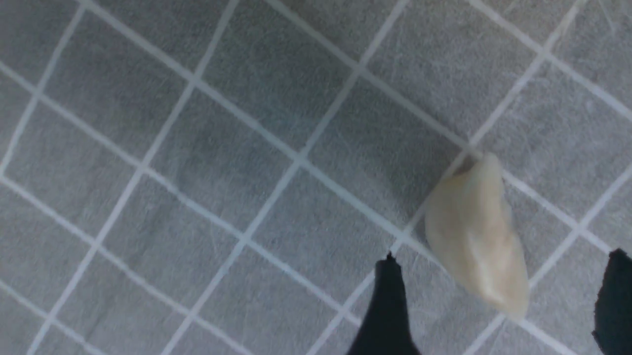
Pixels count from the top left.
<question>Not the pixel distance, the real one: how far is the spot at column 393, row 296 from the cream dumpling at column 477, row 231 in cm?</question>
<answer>6.3</answer>
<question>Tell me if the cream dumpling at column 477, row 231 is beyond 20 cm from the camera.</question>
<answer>Nope.</answer>
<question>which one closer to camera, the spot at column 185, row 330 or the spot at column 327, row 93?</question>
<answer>spot at column 327, row 93</answer>
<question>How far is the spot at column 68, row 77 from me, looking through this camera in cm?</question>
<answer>16.9</answer>
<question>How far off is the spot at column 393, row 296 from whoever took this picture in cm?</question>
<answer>9.5</answer>
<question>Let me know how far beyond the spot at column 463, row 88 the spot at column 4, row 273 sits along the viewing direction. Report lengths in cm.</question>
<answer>3.5</answer>
